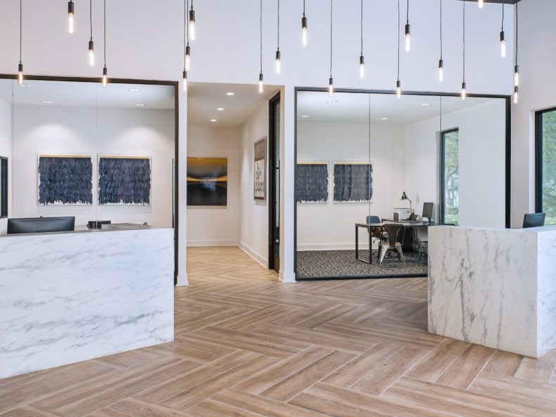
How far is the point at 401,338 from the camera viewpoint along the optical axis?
4257 mm

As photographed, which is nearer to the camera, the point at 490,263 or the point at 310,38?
the point at 490,263

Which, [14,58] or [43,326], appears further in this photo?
[14,58]

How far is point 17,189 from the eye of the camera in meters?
5.83

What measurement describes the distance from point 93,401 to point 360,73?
213 inches

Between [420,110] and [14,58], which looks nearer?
[14,58]

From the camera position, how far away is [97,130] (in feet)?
20.0

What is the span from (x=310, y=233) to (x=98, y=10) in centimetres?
394

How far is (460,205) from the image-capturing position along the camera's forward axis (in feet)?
23.3

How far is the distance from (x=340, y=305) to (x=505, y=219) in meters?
3.48

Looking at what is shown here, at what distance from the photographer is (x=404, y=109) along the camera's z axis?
703 centimetres

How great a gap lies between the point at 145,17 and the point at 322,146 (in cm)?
284

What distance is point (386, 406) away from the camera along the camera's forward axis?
2.95m

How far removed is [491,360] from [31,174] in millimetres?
5218

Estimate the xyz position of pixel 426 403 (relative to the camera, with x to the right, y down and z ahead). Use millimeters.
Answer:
(880, 1154, 2989)

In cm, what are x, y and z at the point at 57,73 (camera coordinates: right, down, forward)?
(-267, -163, 596)

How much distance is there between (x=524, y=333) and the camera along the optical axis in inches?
151

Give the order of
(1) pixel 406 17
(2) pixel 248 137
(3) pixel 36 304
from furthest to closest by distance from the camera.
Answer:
1. (2) pixel 248 137
2. (1) pixel 406 17
3. (3) pixel 36 304

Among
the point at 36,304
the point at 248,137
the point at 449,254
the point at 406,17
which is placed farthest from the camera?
the point at 248,137

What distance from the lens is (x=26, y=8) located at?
585cm

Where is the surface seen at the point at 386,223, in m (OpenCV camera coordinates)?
(1.52, 0.21, 6.99)

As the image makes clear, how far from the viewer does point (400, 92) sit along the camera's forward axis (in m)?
6.90

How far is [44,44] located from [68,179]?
5.39 feet
